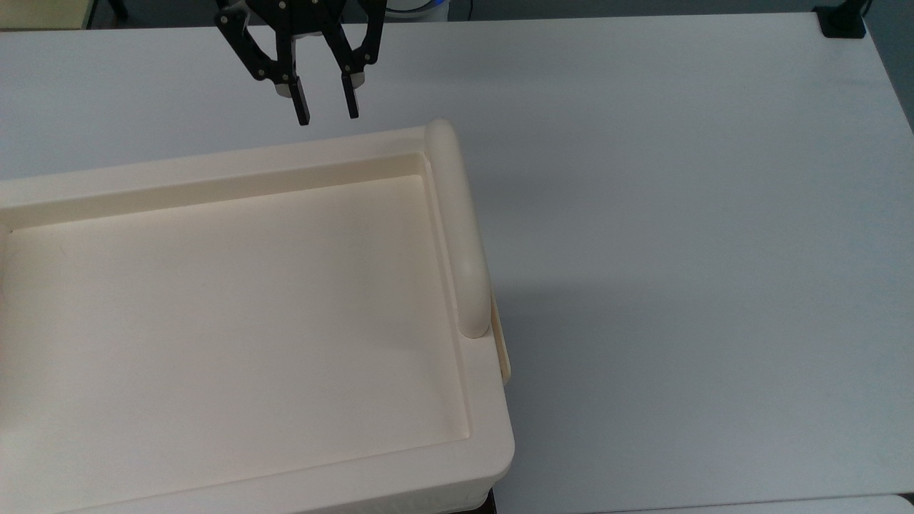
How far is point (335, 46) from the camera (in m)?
0.512
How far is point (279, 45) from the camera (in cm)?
50.7
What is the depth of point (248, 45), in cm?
50.9
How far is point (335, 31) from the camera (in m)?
0.505
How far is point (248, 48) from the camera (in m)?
0.510
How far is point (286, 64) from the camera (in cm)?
52.0
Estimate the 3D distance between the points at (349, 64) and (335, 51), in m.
0.015
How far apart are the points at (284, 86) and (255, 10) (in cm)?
6.3
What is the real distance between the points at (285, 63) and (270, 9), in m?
0.042
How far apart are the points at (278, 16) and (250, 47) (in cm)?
3.8
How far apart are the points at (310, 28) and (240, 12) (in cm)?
5.6
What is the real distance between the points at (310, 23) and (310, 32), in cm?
0.7
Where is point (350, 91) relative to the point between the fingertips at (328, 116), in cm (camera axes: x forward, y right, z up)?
-2.1, 2.2, 1.6
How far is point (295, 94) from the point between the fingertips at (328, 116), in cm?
3.6
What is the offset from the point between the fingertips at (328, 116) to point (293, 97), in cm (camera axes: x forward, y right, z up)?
-2.3, -2.6, 1.1
